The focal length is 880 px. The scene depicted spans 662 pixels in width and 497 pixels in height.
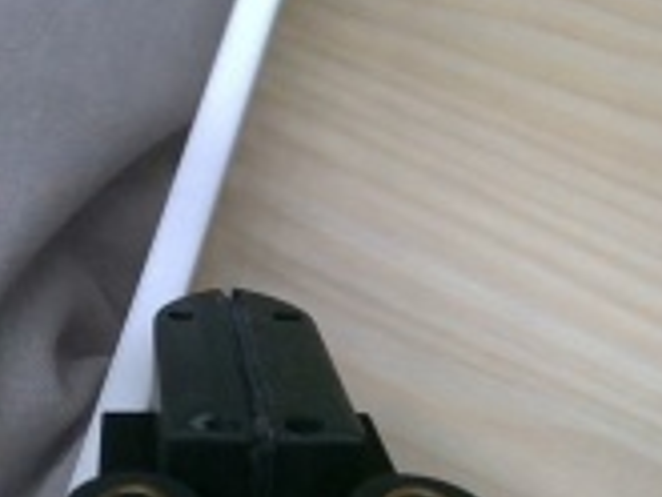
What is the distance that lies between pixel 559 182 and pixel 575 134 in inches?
0.52

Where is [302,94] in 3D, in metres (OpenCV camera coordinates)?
(-0.007, -0.035, 0.206)

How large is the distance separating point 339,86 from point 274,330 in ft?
0.386

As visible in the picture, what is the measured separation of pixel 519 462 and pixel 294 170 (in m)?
0.076

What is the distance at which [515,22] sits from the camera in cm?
22.2

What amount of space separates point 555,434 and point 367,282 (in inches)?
1.85

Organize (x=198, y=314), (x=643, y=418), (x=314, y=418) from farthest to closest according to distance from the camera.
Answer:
(x=643, y=418)
(x=198, y=314)
(x=314, y=418)

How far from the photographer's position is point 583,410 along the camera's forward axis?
18.4cm

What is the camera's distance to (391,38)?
0.216 metres

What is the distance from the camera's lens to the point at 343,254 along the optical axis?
0.627ft

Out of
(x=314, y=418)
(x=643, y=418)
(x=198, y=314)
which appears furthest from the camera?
(x=643, y=418)

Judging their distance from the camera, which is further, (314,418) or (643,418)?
(643,418)

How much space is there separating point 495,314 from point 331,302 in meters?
0.033

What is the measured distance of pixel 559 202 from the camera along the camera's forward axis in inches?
7.99

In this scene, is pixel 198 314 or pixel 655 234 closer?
pixel 198 314

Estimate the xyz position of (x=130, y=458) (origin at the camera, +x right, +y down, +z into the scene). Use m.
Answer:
(-0.019, 0.021, 0.082)

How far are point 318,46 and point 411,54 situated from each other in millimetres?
21

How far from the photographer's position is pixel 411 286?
190 millimetres

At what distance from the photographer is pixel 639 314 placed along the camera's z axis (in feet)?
0.639

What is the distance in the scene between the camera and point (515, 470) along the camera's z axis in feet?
0.582

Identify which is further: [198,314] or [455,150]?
[455,150]

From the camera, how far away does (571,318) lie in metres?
0.192

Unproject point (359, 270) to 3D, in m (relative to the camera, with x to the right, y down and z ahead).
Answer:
(0.005, 0.005, 0.190)
